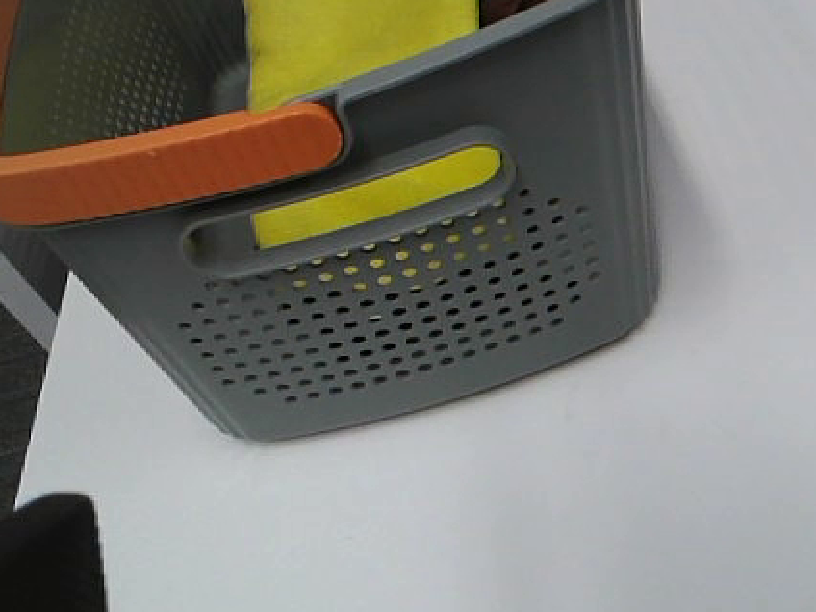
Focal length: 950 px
In camera coordinates, the orange-trimmed handle near (147, 151) has a depth of 28cm.
Relative to my fingers, the orange-trimmed handle near (147, 151) is on my left.
